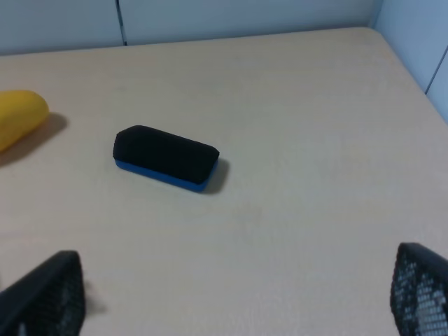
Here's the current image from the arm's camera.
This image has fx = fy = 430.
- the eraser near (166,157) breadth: 58 mm.
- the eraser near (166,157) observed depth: 474 mm.
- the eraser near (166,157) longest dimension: 119 mm.
